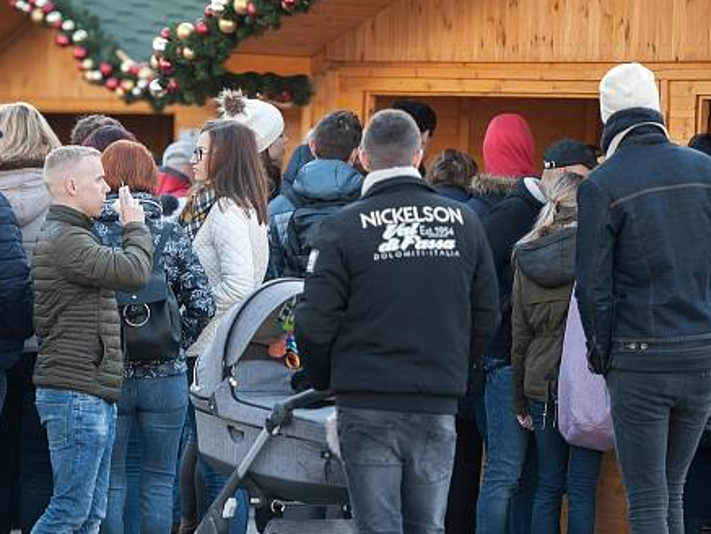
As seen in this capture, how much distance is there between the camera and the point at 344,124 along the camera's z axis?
19.0 metres

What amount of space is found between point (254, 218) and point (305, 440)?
332cm

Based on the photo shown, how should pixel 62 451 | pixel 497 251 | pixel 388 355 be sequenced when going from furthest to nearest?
pixel 497 251 → pixel 62 451 → pixel 388 355

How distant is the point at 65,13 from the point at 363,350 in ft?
56.4

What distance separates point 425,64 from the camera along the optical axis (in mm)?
24450

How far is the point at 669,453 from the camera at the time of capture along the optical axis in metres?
15.0

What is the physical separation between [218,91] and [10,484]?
6.95 m

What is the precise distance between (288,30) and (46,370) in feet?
29.5

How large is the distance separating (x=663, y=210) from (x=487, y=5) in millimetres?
9065

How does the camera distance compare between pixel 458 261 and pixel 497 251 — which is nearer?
pixel 458 261

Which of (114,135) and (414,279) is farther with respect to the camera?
(114,135)

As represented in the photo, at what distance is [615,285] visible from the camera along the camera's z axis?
49.1 ft

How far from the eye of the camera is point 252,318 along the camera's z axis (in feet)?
48.7

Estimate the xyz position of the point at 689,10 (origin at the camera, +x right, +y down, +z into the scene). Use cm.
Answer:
(171, -132, 2175)

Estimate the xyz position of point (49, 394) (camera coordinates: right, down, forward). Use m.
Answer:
(-1.14, 0.48, 15.81)

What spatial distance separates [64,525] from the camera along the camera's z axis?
15.9 meters

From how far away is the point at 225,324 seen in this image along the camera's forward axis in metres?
15.0

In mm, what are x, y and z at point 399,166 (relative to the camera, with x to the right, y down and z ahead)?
(143, -325, 13772)

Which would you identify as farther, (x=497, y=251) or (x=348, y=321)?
(x=497, y=251)

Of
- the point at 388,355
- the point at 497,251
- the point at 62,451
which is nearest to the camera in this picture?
the point at 388,355

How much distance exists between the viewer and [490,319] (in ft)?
45.6

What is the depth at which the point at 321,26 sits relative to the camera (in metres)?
24.6

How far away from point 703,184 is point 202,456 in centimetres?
204
